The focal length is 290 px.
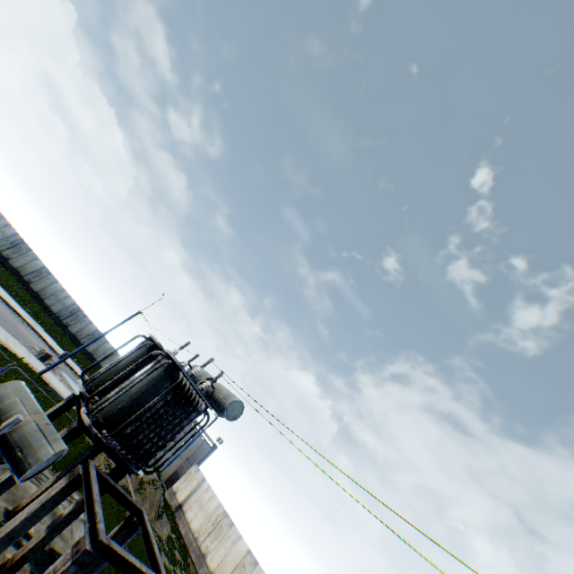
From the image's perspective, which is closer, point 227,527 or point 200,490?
point 227,527

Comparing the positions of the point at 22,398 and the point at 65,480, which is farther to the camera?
the point at 65,480

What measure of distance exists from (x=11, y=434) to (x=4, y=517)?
7219 mm

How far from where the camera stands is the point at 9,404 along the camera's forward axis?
5.51 m

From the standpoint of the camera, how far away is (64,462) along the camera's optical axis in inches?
571

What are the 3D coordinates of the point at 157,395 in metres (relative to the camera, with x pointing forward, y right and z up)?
(9.09, -4.10, -3.42)

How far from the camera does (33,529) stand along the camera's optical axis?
32.7 feet

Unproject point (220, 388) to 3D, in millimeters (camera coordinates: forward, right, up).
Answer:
(11367, -2646, -4032)

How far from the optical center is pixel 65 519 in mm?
8438

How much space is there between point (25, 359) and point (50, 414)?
14936 millimetres

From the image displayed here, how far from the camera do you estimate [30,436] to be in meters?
5.38

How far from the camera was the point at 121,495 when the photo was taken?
24.4ft

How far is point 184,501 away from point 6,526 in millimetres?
25655

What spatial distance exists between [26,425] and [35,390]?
15.8 m

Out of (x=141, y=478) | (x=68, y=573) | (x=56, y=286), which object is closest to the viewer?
(x=68, y=573)

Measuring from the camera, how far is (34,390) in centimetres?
1742

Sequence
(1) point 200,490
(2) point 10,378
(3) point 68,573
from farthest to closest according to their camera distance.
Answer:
(1) point 200,490 > (2) point 10,378 > (3) point 68,573

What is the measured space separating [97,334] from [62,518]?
1617 inches

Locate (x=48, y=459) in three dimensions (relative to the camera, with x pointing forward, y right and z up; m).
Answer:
(5.54, -4.60, -3.33)

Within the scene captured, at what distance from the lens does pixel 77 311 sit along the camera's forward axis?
136 ft

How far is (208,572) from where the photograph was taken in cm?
2105

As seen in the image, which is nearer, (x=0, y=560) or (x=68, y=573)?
(x=68, y=573)

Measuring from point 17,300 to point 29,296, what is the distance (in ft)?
23.9
